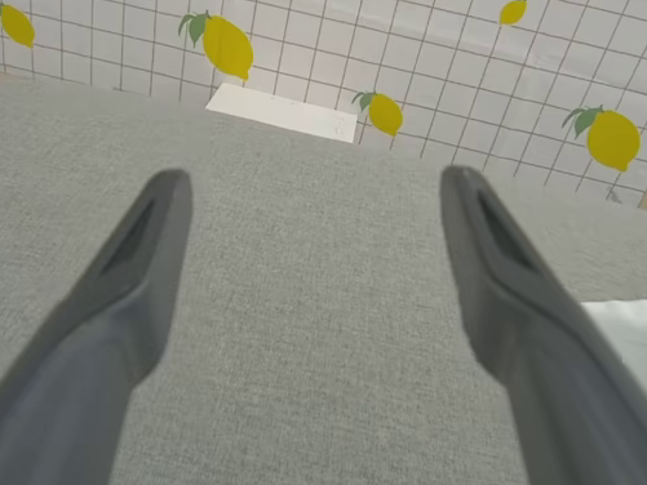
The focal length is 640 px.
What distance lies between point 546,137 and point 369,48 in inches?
11.33

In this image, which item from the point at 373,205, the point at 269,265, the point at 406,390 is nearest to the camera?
the point at 406,390

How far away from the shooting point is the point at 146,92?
950mm

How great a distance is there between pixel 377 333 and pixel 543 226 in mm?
158

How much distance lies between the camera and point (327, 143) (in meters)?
0.435

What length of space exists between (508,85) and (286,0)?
13.12 inches

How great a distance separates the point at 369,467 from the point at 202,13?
771 millimetres

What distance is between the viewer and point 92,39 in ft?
3.000

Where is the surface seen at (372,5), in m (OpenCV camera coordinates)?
(0.068, -0.323, 0.836)

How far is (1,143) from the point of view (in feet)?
1.191

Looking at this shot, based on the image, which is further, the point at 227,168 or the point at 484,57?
the point at 484,57

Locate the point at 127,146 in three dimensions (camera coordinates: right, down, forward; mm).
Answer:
(-121, -59, 382)

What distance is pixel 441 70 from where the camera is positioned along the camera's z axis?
2.891 ft

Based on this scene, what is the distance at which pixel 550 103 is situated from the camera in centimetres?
89.0

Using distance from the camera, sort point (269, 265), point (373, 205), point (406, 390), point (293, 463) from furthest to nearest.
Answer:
1. point (373, 205)
2. point (269, 265)
3. point (406, 390)
4. point (293, 463)

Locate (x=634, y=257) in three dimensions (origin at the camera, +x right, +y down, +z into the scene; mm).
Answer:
(183, 8, 389)

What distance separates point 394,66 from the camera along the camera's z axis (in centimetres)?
88.6

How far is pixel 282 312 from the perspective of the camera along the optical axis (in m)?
0.292

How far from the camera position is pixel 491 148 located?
0.944m

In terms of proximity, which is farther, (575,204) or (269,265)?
(575,204)

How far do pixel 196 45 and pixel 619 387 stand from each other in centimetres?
90.9

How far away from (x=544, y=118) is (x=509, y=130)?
0.051 m

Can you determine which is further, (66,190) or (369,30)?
(369,30)
